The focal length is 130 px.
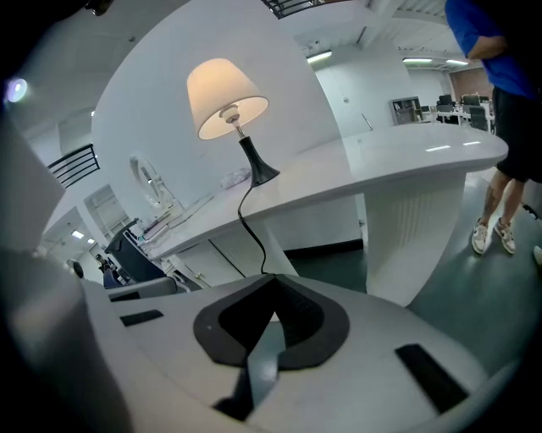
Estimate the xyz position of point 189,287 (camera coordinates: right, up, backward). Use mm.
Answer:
(-1137, -990, -1393)

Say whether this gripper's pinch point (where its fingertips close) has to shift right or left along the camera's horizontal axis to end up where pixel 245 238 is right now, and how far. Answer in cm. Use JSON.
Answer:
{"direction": "left", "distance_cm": 9.7}

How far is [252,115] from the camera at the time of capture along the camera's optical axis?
35.8 centimetres

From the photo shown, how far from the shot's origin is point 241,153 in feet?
2.19

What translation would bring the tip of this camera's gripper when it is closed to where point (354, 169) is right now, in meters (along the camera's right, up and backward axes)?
(0.125, 0.117, -0.058)

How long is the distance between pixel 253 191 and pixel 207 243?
0.22 m

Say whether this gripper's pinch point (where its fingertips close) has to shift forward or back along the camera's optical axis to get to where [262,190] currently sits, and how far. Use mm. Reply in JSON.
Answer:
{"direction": "forward", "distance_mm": 187}

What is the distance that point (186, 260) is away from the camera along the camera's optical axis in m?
0.39

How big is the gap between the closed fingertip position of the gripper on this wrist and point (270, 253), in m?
0.47

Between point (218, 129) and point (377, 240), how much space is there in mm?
604

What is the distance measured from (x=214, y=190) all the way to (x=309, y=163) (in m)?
0.76

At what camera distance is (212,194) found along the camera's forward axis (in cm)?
72.5

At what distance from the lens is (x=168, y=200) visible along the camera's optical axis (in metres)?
1.07

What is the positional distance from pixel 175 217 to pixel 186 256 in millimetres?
281

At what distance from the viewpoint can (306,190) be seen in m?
0.18

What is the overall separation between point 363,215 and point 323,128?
0.84 m

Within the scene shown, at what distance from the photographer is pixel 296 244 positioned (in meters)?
0.97

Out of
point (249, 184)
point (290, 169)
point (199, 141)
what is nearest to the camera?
point (290, 169)

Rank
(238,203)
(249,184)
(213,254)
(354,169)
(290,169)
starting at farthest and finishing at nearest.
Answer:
1. (249,184)
2. (213,254)
3. (290,169)
4. (238,203)
5. (354,169)

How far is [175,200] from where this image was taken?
1.08 metres

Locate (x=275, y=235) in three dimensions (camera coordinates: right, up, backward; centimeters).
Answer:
(1.2, -17.0, -97.2)

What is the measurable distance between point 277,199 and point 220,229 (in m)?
0.12

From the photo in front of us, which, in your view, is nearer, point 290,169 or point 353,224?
point 290,169

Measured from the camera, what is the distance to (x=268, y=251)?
549 millimetres

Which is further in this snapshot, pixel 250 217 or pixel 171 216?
pixel 171 216

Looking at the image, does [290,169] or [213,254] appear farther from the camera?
[213,254]

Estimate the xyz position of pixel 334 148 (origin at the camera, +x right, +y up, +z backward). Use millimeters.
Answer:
(191, 205, -356)
